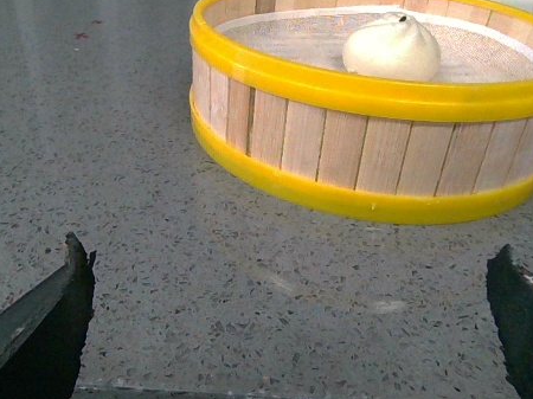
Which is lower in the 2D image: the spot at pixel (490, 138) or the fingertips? the fingertips
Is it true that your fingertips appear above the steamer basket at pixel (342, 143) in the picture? no
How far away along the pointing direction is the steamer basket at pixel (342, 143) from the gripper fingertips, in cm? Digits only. 10.7
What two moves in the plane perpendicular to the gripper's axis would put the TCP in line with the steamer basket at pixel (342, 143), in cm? right 3.4 / down 2.2
